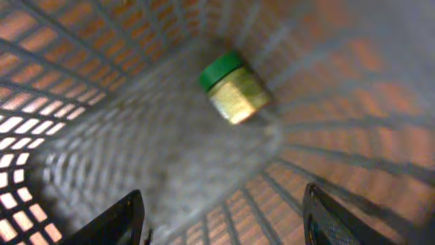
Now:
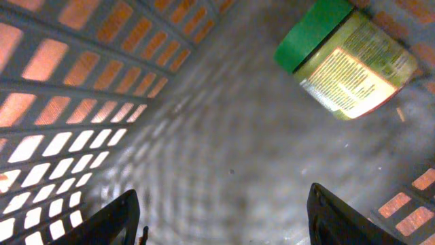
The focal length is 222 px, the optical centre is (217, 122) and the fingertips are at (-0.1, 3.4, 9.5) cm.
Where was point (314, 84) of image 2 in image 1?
[217, 100]
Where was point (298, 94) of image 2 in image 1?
[208, 105]
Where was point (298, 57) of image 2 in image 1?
[210, 82]
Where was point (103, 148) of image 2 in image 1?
[62, 120]
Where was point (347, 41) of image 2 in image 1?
[234, 80]
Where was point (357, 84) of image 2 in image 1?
[237, 104]
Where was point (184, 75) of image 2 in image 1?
[139, 80]
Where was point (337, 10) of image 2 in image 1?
[233, 61]
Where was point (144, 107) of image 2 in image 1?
[104, 95]
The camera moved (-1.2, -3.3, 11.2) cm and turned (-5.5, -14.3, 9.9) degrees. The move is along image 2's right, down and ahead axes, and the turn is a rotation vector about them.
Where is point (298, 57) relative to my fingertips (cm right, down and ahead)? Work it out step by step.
Same point in image 1: (210, 82)
Lens distortion: small
With the camera's turn undone = (210, 82) rotated by (5.5, 14.3, -9.9) degrees = (257, 55)
Disparity in x = 257 - 298 = -41 px
Pixels from centre = 257 - 217 = 40 px
Depth = (focal length * move right - pixels from centre * move ahead) / disparity = (222 * (-1.2) - 40 * 11.2) / (-41) = (-266.4 - 448) / (-41) = -714.4 / (-41) = 17.4 cm
Right of the camera = (x - centre x) * depth / focal length = (298 - 217) * 17.4 / 222 = 6.3 cm
Down from the camera = (y - centre y) * depth / focal length = (57 - 122) * 17.4 / 222 = -5.1 cm
From the fingertips = (right, down, depth) - fingertips = (6.3, -5.1, 17.4) - (-0.1, 3.4, 9.5) = (6.4, -8.5, 7.9) cm
Between the fingers? no
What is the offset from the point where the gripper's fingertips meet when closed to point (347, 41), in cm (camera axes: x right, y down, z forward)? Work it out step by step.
Same point in image 1: (234, 80)
Lens distortion: small
With the camera's turn undone = (234, 80) rotated by (5.5, 14.3, -9.9) degrees = (283, 47)
Disparity in x = 283 - 347 = -64 px
Pixels from centre = 283 - 217 = 66 px
Depth = (focal length * move right - pixels from centre * move ahead) / disparity = (222 * (-1.2) - 66 * 11.2) / (-64) = (-266.4 - 739.2) / (-64) = -1005.6 / (-64) = 15.7 cm
Right of the camera ~ 9.4 cm
Down from the camera ~ -5.8 cm
From the fingertips = (right, down, depth) - fingertips = (9.4, -5.8, 15.7) - (-0.1, 3.4, 9.5) = (9.5, -9.2, 6.2) cm
Between the fingers? no
